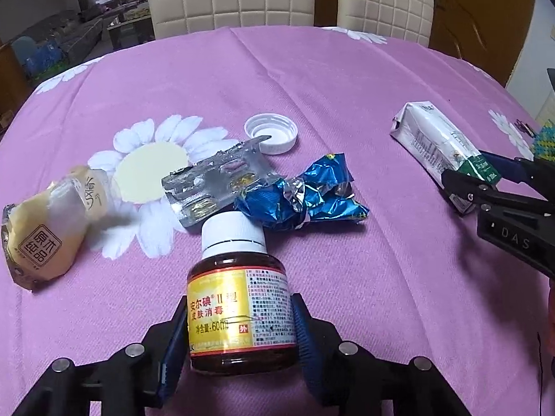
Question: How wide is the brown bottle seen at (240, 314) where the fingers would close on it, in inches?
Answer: I'd say 1.6 in.

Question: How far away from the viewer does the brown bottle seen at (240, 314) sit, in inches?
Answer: 3.5 in.

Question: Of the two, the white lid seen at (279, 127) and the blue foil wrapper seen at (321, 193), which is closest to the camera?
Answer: Should be the blue foil wrapper.

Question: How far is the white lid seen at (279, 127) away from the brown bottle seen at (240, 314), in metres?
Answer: Best guess: 0.153 m.

